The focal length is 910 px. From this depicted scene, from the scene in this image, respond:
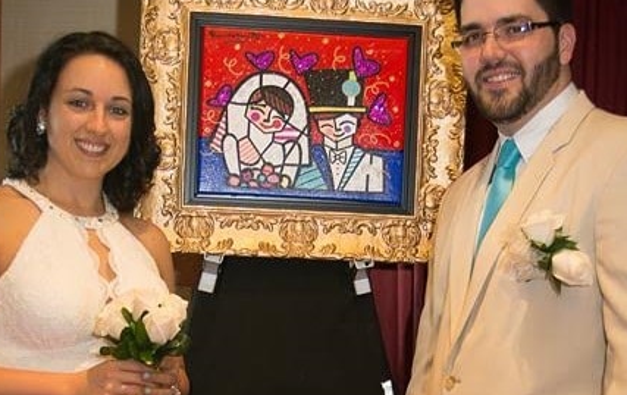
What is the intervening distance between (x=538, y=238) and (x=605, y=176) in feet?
0.60

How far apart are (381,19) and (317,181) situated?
485 millimetres

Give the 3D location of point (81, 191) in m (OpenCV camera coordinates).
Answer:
(-0.55, -0.01, 2.15)

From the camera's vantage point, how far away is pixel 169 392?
198 cm

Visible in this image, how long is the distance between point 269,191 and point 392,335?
0.99 metres

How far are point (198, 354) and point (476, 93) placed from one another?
114cm

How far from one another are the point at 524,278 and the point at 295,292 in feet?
3.29

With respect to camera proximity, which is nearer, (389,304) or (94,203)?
(94,203)

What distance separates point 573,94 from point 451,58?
0.63 m

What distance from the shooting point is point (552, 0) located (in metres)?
1.97

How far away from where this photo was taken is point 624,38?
545cm

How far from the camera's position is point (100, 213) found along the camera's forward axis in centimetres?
221

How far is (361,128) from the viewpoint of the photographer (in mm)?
2569

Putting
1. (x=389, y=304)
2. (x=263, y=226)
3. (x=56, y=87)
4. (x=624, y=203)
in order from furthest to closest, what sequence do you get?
(x=389, y=304) → (x=263, y=226) → (x=56, y=87) → (x=624, y=203)

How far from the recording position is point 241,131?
2.54m

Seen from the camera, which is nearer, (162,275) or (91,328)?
(91,328)

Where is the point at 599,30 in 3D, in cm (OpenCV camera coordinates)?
(169, -99, 542)

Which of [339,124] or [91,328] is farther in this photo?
[339,124]

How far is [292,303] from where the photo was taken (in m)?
2.64

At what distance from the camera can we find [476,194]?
206 cm

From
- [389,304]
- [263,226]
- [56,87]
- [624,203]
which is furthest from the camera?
[389,304]

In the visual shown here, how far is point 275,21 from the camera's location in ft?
8.33

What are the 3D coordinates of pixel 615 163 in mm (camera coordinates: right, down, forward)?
(578, -64, 1747)
